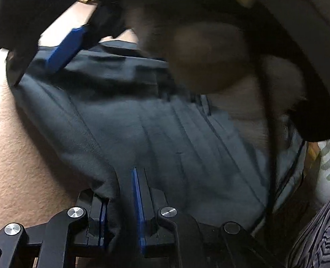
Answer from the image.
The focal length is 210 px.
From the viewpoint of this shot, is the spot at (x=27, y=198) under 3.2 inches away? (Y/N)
N
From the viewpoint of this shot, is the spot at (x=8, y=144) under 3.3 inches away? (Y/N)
N
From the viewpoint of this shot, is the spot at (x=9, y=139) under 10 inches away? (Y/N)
Y
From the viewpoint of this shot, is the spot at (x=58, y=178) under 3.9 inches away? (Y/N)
N
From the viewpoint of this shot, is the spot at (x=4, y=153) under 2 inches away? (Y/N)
N
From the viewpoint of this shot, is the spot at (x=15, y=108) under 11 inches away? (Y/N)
Y
